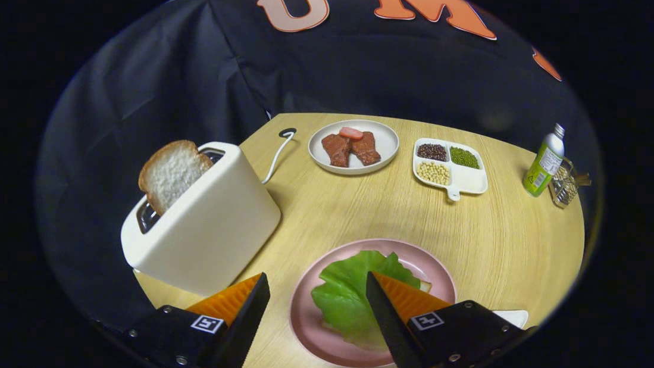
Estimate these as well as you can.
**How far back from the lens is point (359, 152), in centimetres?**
40.8 cm.

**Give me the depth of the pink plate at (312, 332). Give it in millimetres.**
166 mm.

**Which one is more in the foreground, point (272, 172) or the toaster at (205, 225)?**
The toaster at (205, 225).

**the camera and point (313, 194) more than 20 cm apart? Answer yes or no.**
Yes.

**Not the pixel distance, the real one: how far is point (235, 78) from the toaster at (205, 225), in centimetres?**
88.1 cm.

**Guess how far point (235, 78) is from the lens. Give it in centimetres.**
72.2 cm.

